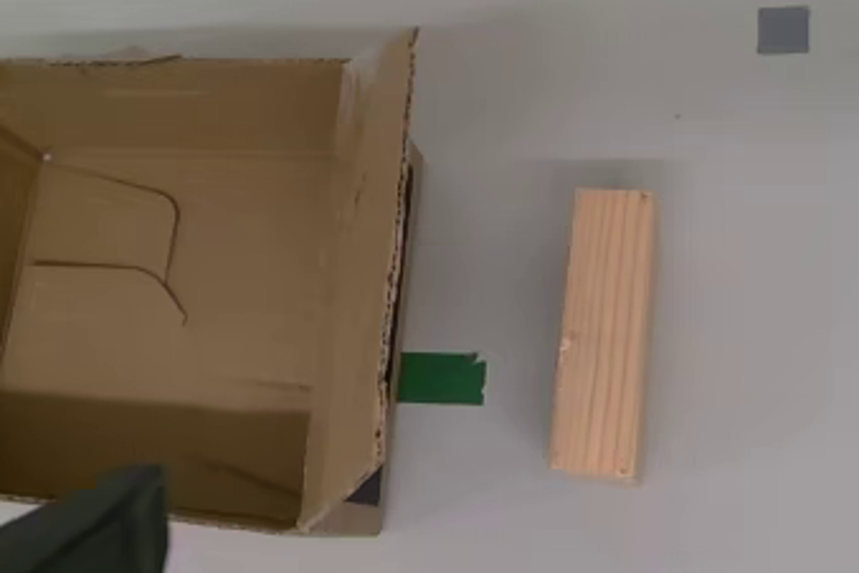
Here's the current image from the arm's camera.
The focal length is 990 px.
Estimate the width of the wooden block located at (614, 224): is it below 24 millimeters? (yes/no)
no
To get the wooden block located at (614, 224) to the horizontal middle of the wrist-camera image, which way does it need to be moved sideways?
left
